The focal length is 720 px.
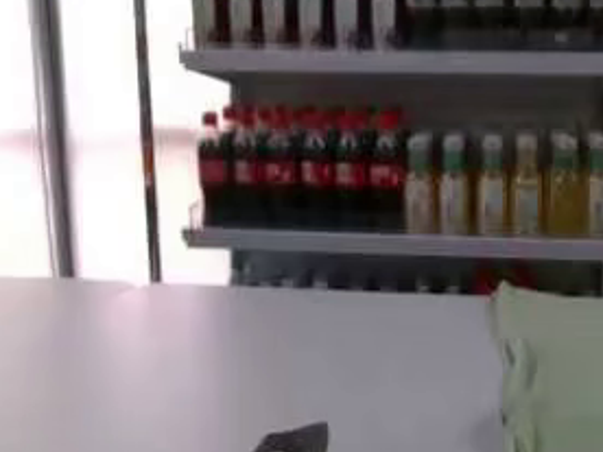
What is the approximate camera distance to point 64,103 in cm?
228.8

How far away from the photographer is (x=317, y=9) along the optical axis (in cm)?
145.0

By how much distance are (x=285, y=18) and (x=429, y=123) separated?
443mm

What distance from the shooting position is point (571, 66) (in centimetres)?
130.9

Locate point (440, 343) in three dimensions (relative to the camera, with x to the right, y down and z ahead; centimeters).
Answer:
(11.2, 9.5, 56.7)

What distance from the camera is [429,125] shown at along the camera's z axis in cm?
171.9

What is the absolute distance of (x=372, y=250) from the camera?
143.4cm

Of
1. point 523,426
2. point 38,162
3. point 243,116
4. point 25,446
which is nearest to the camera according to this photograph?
point 523,426

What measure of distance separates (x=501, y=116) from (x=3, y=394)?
1389mm

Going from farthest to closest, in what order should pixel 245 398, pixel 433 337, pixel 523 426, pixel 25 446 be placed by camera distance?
pixel 433 337 > pixel 245 398 > pixel 25 446 > pixel 523 426

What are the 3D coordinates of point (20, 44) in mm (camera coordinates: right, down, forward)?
(-788, -518, 2278)

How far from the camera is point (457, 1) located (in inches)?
54.34

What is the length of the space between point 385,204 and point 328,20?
1.244 feet

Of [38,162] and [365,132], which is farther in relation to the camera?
[38,162]

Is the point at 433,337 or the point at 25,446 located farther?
the point at 433,337

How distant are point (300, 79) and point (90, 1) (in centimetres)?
79.0

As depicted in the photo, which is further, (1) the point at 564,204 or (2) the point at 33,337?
(1) the point at 564,204

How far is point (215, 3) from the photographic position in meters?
1.508

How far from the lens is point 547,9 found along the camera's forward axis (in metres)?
1.351

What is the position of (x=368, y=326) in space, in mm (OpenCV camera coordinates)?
(59, 87, 619)

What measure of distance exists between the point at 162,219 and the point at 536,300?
5.326ft

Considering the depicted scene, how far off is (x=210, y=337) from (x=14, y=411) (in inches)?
6.57

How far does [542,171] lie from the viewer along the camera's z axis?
4.583ft
